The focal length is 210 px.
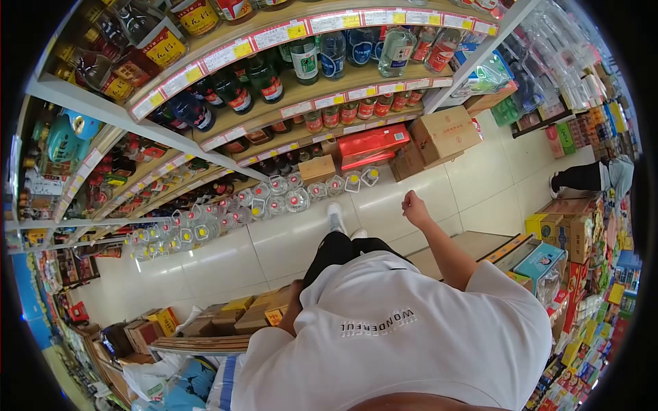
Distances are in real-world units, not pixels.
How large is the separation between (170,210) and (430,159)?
168.5cm

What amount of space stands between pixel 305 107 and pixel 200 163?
586 millimetres

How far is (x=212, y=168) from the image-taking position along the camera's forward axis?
2.755ft

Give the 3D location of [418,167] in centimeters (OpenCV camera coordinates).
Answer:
(47.8, -20.8, 102.0)

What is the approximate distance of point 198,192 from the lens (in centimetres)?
120.9

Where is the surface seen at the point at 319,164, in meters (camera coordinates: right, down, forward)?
(-0.046, -0.235, 1.145)

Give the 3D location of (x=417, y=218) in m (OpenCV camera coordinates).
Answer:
(0.259, 0.032, 0.572)

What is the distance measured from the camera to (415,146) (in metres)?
0.993

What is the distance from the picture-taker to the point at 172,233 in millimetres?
1393

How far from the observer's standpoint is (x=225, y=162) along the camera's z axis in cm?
78.8

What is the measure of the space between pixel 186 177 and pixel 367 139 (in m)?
0.891

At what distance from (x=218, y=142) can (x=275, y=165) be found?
2.239ft

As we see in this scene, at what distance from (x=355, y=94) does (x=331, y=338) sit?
0.600 m

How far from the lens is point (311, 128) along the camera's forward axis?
76.7 cm

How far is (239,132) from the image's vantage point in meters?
0.564

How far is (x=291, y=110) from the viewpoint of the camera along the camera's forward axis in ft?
1.805

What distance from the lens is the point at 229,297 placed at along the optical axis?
1.543 meters
